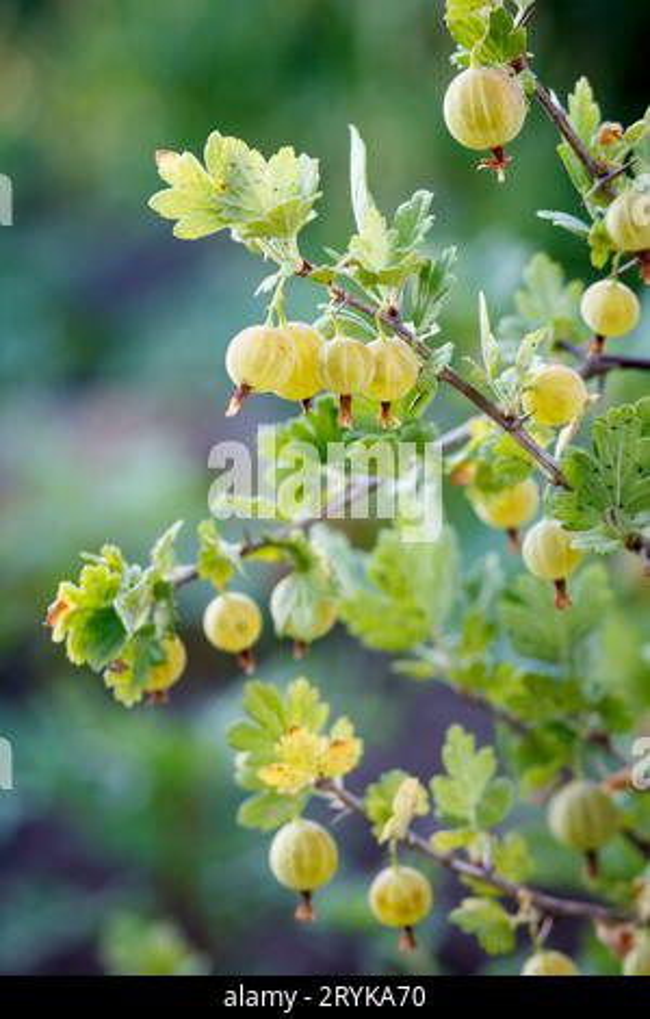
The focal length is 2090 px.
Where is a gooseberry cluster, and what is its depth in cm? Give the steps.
Position in the image: (319, 367)
Edges: (226, 358), (417, 378)
Apparent size = √((417 − 226)² + (378 − 358)²) = 192 px
Physical size ≈ 3.6 cm
Distance = focal length × physical size ÷ apparent size = 2090 × 3.6 ÷ 192 = 39.2 cm
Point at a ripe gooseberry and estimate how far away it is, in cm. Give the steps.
Position in the image: (486, 111)
Edges: (477, 68), (499, 178)
Apparent size = √((499 − 477)² + (178 − 68)²) = 112 px
Physical size ≈ 2.2 cm
Distance = focal length × physical size ÷ apparent size = 2090 × 2.2 ÷ 112 = 41.1 cm
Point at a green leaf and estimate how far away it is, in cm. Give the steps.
Position in the image: (237, 191)
Edges: (154, 196), (319, 196)
Apparent size = 319 − 154 = 165 px
Physical size ≈ 3.1 cm
Distance = focal length × physical size ÷ apparent size = 2090 × 3.1 ÷ 165 = 39.3 cm
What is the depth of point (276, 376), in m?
0.387
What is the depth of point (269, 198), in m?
0.388
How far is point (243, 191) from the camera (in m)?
0.389
